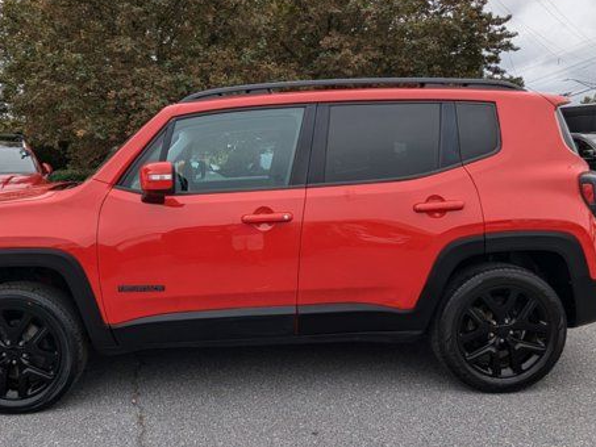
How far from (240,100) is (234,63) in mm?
9594

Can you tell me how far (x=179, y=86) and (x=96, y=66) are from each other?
76.2 inches

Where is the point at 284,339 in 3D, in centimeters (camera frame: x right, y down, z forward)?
(-8, 66, 307)

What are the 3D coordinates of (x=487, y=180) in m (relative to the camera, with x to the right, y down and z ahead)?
(1.06, -0.24, 3.11)

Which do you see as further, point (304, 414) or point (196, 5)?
point (196, 5)

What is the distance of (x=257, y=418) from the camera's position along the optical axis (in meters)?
2.88

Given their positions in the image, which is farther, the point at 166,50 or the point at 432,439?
the point at 166,50

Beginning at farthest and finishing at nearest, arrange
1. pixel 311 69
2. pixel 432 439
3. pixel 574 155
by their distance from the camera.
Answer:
pixel 311 69
pixel 574 155
pixel 432 439

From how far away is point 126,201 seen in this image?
2.85m

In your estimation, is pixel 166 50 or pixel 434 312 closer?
pixel 434 312

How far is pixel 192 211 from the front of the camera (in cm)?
284

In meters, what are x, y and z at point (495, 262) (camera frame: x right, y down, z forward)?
(1.15, 0.23, 3.25)

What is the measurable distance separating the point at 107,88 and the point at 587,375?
10804 millimetres

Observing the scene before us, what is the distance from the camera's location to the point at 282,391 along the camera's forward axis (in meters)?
3.19

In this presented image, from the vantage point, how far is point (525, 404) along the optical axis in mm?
3078

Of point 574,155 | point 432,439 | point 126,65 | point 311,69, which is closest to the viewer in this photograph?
point 432,439

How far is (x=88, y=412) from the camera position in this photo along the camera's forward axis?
9.53 feet

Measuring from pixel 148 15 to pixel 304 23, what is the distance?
5.01m

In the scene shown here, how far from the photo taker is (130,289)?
2848 mm

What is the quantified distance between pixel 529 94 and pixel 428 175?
0.84m

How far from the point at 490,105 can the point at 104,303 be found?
8.12 feet

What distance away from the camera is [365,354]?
3742 mm

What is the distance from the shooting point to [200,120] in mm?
3036
